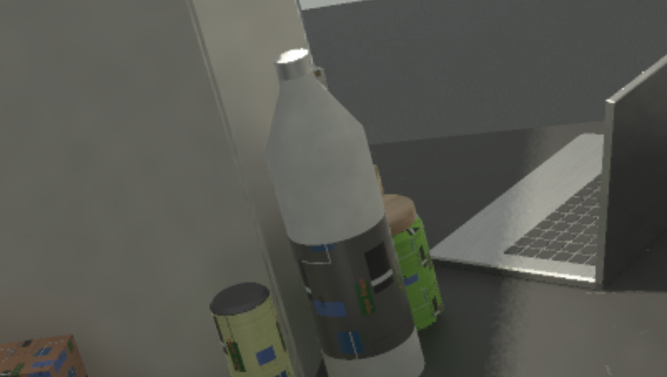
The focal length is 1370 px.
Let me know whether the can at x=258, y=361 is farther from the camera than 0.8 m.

Yep.

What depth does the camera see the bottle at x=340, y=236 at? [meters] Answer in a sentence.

The estimated depth of the bottle at x=340, y=236 from the camera is 1.16 m.

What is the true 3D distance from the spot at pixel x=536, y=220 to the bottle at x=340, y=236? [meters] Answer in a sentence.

As the crow flies, the spot at pixel x=536, y=220 to the bottle at x=340, y=236 is 0.35 m.

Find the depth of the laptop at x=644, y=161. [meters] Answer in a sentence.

The image puts the laptop at x=644, y=161 at a depth of 1.28 m.

